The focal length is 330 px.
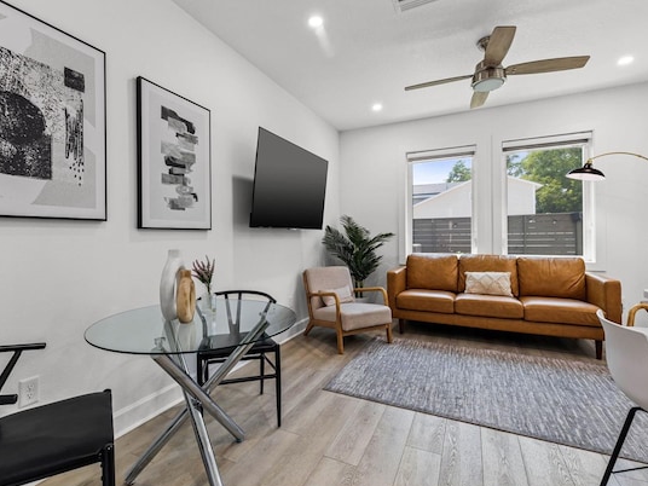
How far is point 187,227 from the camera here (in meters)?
2.37

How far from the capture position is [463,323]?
3718 millimetres

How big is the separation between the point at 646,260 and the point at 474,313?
2.00 meters

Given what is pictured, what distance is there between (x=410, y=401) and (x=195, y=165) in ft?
7.70

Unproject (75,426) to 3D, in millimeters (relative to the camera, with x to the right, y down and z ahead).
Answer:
(-907, 666, 1146)

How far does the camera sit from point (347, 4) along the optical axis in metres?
2.34

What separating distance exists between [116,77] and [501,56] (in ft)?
8.93

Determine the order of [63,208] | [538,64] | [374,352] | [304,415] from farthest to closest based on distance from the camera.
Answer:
[374,352] > [538,64] > [304,415] > [63,208]

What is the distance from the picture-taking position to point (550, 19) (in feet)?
8.61

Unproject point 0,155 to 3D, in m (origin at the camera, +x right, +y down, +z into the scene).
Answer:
(-1.45, -0.39, 1.37)

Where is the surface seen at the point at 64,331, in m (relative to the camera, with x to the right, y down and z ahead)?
(-1.36, 0.46, 1.63)

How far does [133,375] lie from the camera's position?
2002 millimetres

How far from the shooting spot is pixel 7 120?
1.40 m

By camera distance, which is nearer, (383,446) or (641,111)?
(383,446)

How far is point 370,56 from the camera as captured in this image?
3.05m

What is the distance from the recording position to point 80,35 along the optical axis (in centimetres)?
170

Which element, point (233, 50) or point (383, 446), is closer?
point (383, 446)

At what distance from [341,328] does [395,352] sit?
60 cm

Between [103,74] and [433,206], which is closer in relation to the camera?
[103,74]

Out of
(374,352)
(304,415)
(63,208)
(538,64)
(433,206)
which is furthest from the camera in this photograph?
(433,206)

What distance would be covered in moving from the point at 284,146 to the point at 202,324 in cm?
211

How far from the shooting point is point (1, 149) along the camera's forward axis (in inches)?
54.0

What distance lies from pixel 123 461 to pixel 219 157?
84.8 inches
